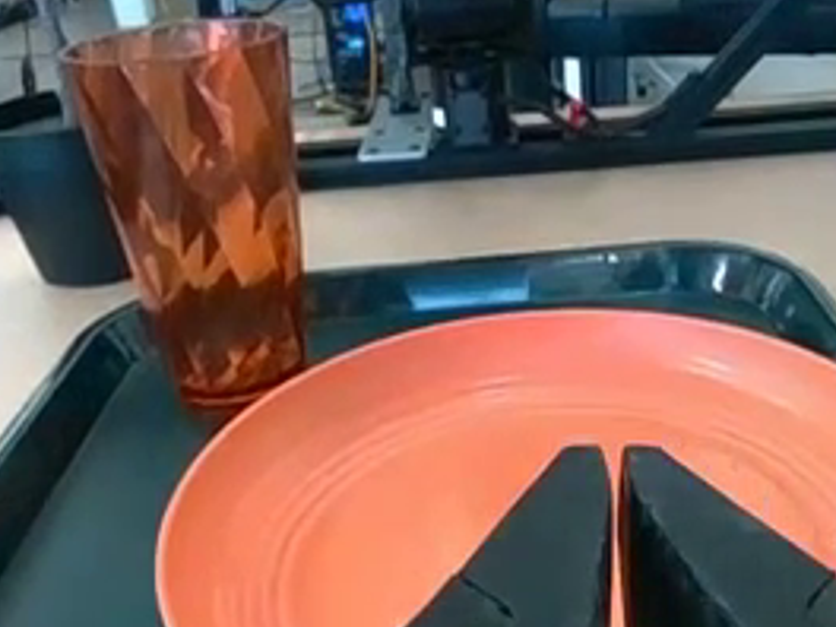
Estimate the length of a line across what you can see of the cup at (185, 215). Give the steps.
Physical size ≈ 7.7 cm
Opposite edges: (120, 236), (295, 181)
Size in the image = √((295 - 120)² + (236 - 181)²) = 183 px
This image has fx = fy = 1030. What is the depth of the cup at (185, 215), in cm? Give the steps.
Distance from the camera = focal length · physical size / size in the image = 1030 · 7.7 / 183 = 43.3 cm
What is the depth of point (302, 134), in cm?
84.6
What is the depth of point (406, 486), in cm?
38.2
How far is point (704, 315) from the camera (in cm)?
52.7
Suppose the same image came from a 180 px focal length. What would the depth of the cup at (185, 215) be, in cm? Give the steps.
Distance from the camera = focal length · physical size / size in the image = 180 · 7.7 / 183 = 7.6 cm
